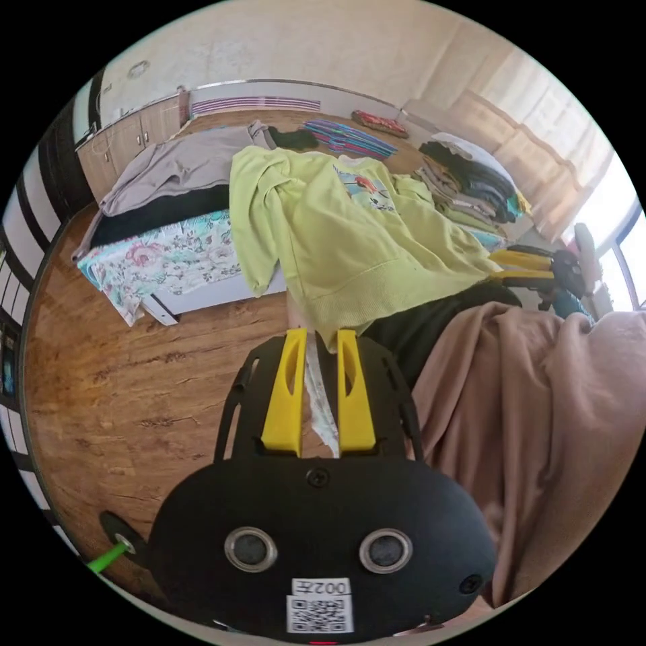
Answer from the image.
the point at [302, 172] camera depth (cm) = 44.3
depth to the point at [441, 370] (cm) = 17.1
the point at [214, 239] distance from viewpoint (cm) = 44.3
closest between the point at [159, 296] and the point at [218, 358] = point at [159, 296]
